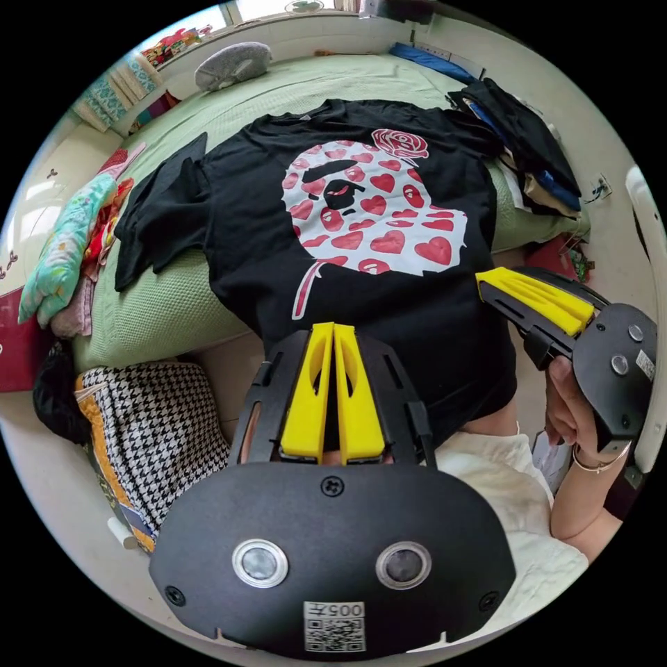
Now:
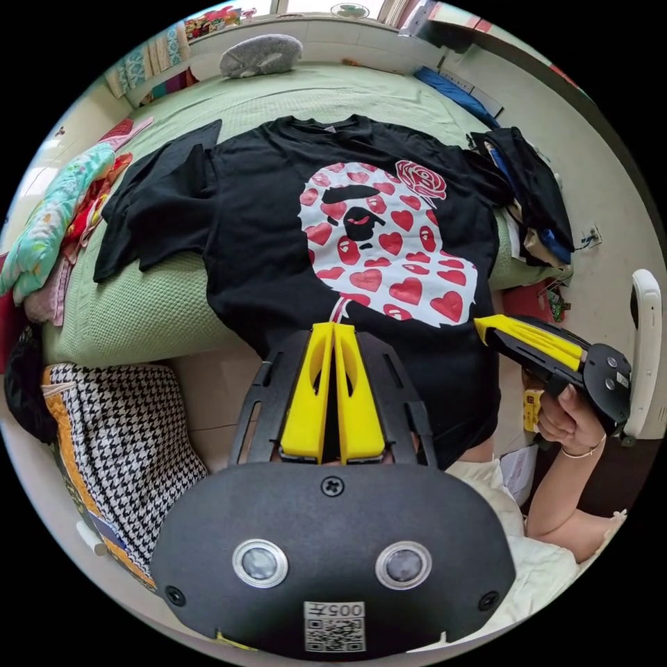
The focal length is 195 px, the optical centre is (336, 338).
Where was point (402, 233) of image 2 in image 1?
[384, 195]
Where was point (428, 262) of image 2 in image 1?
[415, 216]
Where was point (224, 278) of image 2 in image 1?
[222, 266]
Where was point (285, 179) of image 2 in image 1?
[269, 170]
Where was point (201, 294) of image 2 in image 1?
[207, 284]
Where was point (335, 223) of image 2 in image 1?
[316, 198]
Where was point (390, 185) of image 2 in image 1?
[368, 155]
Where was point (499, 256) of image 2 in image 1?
[500, 207]
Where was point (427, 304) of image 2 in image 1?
[411, 253]
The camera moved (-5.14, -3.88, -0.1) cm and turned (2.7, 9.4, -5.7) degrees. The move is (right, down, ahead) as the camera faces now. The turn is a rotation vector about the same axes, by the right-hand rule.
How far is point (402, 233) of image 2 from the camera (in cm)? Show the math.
In image 1: (384, 195)
Lens distortion: too large to triangulate
Depth by eye ≈ 27.8 cm
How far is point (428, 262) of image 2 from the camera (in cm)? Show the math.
In image 1: (415, 216)
Lens distortion: too large to triangulate
Depth by eye ≈ 26.7 cm
